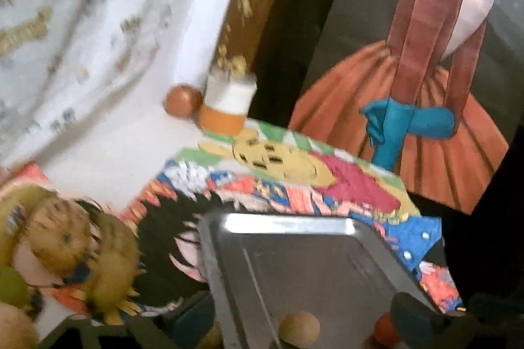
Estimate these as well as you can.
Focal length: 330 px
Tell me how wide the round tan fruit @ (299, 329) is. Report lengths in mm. 28 mm.
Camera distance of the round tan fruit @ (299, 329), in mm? 216 mm.
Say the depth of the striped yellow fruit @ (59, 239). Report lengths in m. 0.183 m.
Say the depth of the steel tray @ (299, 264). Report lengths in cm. 31.2 cm.
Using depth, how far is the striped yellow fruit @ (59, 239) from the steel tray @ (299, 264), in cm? 21.0 cm.
